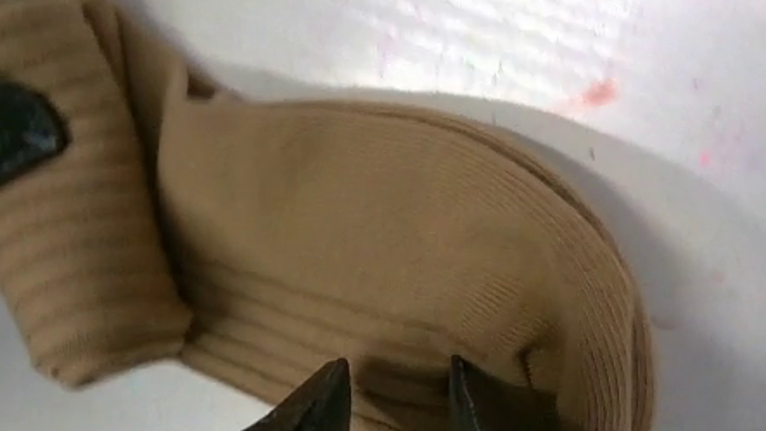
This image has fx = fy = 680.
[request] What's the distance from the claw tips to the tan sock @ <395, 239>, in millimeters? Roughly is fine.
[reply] About 31 mm
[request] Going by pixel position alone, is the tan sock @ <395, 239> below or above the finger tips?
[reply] Above
